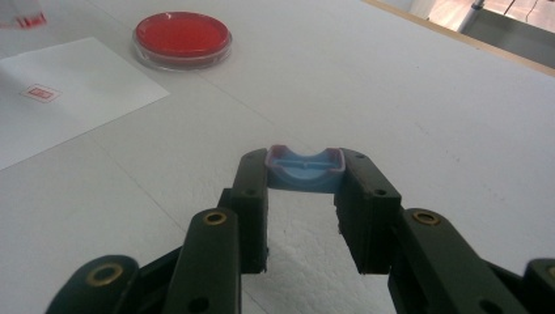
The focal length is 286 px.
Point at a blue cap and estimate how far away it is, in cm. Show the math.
Location: (304, 169)
Endpoints: (267, 168), (342, 171)
Apparent size = sqrt((342 - 267)^2 + (171 - 168)^2) = 75 px
Real size: about 2.3 cm
Depth = focal length * real size / apparent size = 286 * 2.3 / 75 = 8.8 cm
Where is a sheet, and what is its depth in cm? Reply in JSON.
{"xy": [72, 91], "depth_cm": 19.0}
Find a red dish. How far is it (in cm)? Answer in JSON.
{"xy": [182, 33], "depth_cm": 24.0}
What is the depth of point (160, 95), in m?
0.20
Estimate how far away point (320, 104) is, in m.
0.22
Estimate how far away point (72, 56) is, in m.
0.22
